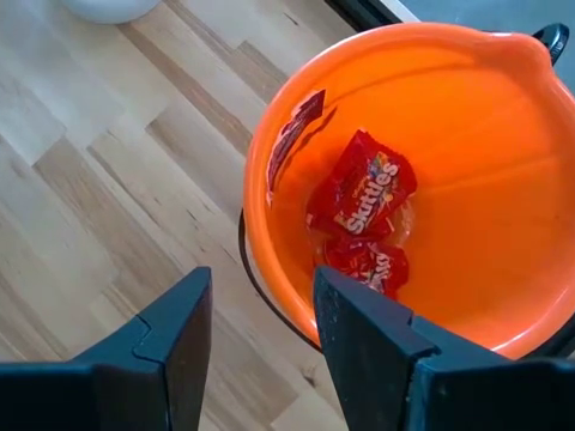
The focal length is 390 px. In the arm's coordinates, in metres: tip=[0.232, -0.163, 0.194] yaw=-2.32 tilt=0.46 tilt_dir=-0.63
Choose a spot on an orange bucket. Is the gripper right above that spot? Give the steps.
Orange bucket: at (452, 90)
Spot straight below the gripper: (264, 270)
Error right in the picture ~ 0.103 m
Error up in the picture ~ 0.096 m
Picture right, in the arm's axes = (cos(yaw), sin(yaw)) = (cos(-2.32), sin(-2.32)) = (-0.681, -0.732)
Picture up, in the arm's axes = (-sin(yaw), cos(yaw)) = (0.732, -0.681)
Move = error right * picture right + error up * picture up = 0.103 * (-0.681, -0.732) + 0.096 * (0.732, -0.681) = (0.000, -0.141) m
New position = tip + move = (0.232, -0.163) + (0.000, -0.141) = (0.232, -0.304) m
Distance to move = sqrt(0.000**2 + (-0.141)**2) = 0.141 m
Lined up (within 0.02 m)? 0.141 >= 0.02, so no
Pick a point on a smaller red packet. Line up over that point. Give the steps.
Smaller red packet: at (371, 261)
Spot straight below the gripper: (264, 270)
Error right in the picture ~ 0.080 m
Error up in the picture ~ 0.002 m
Picture right, in the arm's axes = (cos(yaw), sin(yaw)) = (cos(-2.32), sin(-2.32)) = (-0.681, -0.732)
Picture up, in the arm's axes = (-sin(yaw), cos(yaw)) = (0.732, -0.681)
Move = error right * picture right + error up * picture up = 0.080 * (-0.681, -0.732) + 0.002 * (0.732, -0.681) = (-0.053, -0.060) m
New position = tip + move = (0.232, -0.163) + (-0.053, -0.060) = (0.179, -0.223) m
Distance to move = sqrt((-0.053)**2 + (-0.060)**2) = 0.080 m
Lined up before moving (within 0.02 m)? 0.080 >= 0.02, so no
